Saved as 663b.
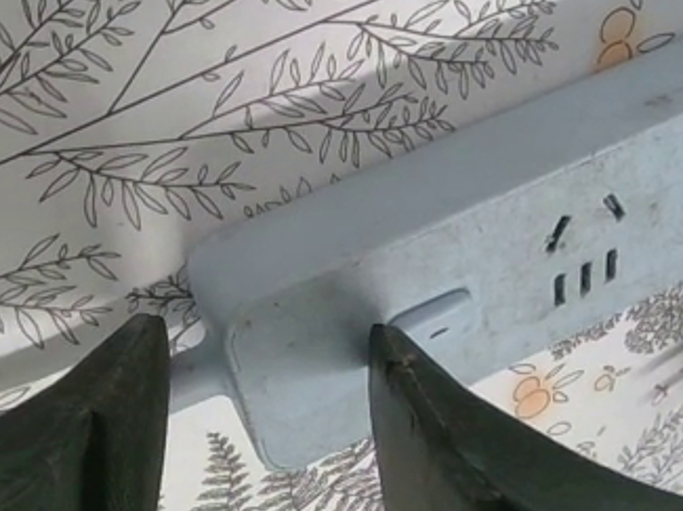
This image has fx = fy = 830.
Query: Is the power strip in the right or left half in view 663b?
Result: right
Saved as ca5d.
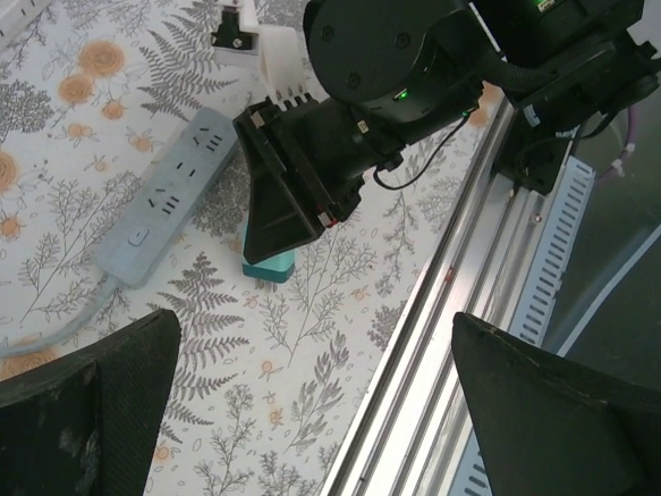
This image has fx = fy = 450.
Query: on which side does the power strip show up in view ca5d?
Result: left
